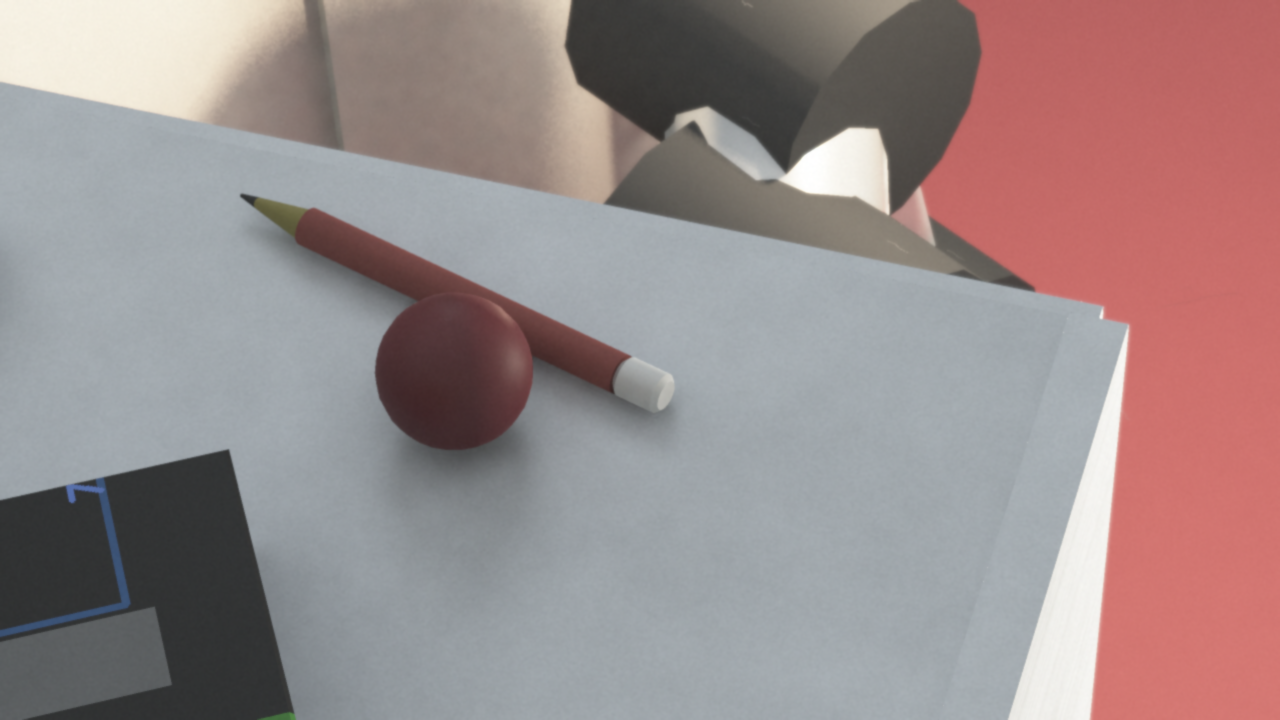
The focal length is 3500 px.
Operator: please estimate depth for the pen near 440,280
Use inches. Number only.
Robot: 25.0
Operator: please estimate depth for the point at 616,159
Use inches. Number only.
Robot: 52.3
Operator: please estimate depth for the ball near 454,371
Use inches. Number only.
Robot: 23.5
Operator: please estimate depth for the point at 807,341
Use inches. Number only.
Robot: 24.9
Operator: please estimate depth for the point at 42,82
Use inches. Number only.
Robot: 43.2
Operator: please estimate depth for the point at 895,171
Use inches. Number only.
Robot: 43.2
